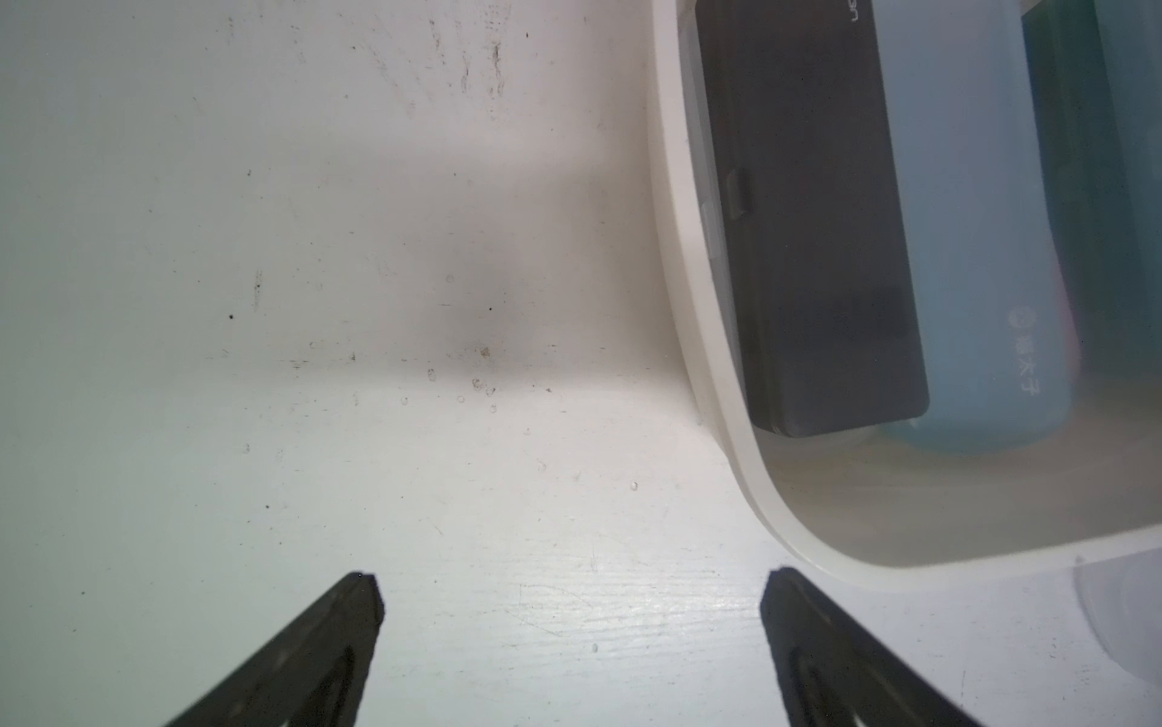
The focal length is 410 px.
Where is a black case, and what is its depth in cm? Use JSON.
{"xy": [805, 165], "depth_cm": 17.2}
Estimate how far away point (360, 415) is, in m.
0.193
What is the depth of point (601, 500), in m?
0.204
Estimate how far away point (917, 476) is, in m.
0.195
